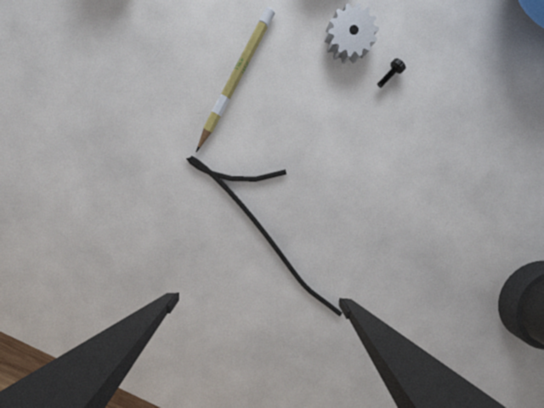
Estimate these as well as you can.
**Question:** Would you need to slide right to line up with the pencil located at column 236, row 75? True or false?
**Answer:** false

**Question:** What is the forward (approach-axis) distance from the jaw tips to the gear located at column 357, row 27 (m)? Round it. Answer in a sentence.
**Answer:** The fingertips would draw even with the gear located at column 357, row 27 after a forward move of 0.13 m.

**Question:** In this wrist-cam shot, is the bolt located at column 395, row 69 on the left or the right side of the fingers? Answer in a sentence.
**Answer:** To reach the bolt located at column 395, row 69, the hand has to go right.

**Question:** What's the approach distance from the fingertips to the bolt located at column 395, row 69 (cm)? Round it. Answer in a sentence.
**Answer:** The along-axis distance from the fingertips to the bolt located at column 395, row 69 works out to 14 cm.

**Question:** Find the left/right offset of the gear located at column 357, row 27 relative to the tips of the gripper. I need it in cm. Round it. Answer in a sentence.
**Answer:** The off-center distance of the gear located at column 357, row 27 from the gripper centerline is 8 cm to the right.

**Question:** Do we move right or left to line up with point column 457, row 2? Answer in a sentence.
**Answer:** For alignment with point column 457, row 2, the direction of travel is right.

